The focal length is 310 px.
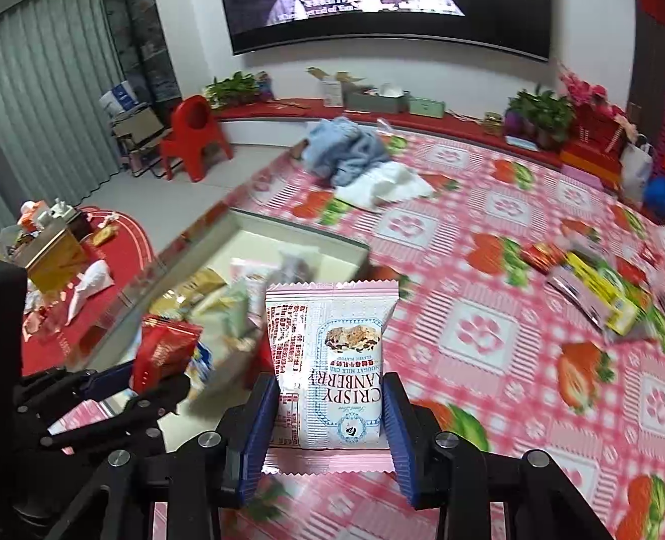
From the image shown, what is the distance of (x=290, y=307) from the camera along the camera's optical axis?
0.425 ft

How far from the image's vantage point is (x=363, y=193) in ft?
1.386

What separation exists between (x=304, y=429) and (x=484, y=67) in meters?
1.675

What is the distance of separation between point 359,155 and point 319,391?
0.421 metres

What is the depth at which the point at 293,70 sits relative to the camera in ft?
5.609

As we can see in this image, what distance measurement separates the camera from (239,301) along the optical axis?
0.251m

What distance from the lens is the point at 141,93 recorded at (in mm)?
2088

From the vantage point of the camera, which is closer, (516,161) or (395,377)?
(395,377)

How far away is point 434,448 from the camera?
0.228ft

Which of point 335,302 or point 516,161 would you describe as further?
point 516,161

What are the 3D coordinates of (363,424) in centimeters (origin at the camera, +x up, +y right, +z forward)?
(-5.5, 1.1, 10.2)

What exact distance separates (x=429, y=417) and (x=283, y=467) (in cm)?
6.0

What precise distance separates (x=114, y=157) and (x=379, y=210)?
311.8 centimetres

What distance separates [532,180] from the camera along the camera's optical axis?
0.467m

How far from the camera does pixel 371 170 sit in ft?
1.557

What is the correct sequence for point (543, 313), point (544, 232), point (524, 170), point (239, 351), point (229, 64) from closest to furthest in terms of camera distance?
point (239, 351), point (543, 313), point (544, 232), point (524, 170), point (229, 64)

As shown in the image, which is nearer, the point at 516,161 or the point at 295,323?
the point at 295,323

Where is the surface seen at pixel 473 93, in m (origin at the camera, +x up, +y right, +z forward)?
(0.914, 0.706, 1.280)

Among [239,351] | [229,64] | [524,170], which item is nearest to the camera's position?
[239,351]

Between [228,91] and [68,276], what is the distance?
1.804 metres

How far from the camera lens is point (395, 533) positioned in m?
0.163

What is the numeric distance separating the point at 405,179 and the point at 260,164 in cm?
157.1

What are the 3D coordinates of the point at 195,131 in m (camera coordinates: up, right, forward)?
(0.890, -0.848, 1.690)
